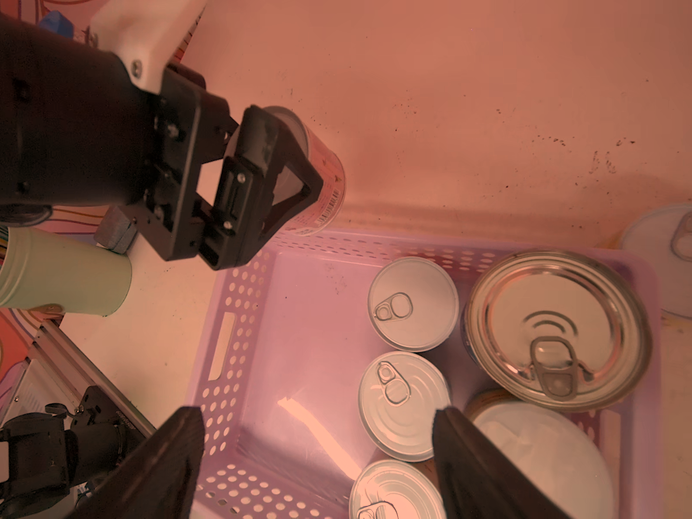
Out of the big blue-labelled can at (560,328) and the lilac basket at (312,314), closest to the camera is the big blue-labelled can.
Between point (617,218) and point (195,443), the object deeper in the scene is point (617,218).
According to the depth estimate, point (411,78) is 15.1 inches from the camera.
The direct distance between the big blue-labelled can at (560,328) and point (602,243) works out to 5.9 inches.
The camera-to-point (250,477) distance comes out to 11.9 inches.
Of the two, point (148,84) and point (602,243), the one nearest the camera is point (148,84).
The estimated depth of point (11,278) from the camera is 12.6 inches.
